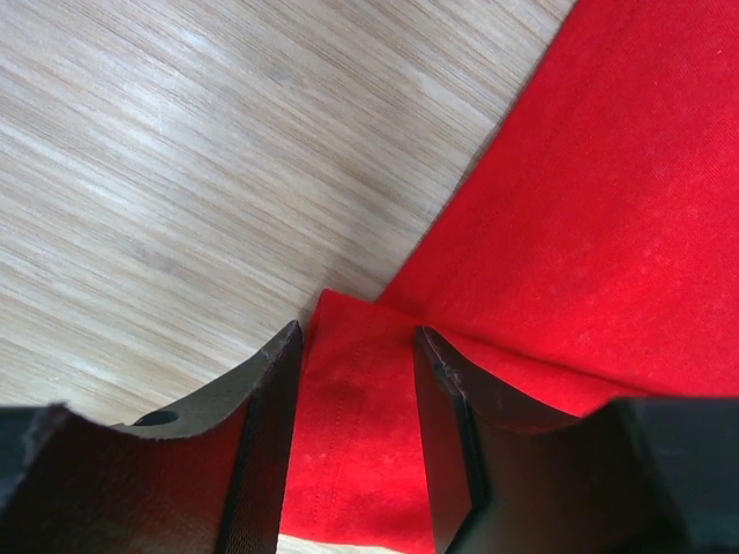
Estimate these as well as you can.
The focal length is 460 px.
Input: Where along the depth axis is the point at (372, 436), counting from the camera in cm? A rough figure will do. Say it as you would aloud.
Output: seventeen centimetres
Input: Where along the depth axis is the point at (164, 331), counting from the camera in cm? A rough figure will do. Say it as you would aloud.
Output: fifteen centimetres
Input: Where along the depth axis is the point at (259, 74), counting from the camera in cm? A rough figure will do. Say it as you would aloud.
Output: twelve centimetres
